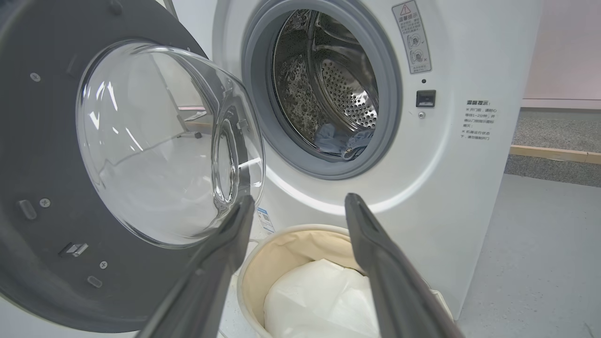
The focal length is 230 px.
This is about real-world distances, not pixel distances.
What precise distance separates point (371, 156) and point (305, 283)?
33.3cm

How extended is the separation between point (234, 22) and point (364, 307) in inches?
24.19

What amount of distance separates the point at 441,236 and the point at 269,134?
40.2 cm

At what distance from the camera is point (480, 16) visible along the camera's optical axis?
0.220m

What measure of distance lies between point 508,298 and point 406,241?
334mm

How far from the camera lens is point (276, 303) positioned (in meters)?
0.496

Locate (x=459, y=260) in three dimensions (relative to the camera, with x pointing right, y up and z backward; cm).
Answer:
(27.1, -15.4, -37.8)

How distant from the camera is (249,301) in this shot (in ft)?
1.524

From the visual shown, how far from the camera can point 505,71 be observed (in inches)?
8.99

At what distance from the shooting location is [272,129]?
1.818ft

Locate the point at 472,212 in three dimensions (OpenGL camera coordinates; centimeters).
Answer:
(24.9, -6.3, -32.4)

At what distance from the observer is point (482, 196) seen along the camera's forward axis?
30.4cm

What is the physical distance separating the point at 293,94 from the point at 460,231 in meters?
0.465

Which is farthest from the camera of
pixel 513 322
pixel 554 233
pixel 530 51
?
pixel 554 233

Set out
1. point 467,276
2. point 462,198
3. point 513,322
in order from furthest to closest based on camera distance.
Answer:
1. point 513,322
2. point 467,276
3. point 462,198

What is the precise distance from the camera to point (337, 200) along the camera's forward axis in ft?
1.710

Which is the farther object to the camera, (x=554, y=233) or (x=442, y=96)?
(x=554, y=233)

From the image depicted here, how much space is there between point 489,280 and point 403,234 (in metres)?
0.336

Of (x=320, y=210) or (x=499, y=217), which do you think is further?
(x=499, y=217)

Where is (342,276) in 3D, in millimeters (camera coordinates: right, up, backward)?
(102, -246, -524)

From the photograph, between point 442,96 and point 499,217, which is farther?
point 499,217

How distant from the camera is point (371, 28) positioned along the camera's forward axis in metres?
0.300

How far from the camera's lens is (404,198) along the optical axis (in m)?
0.386
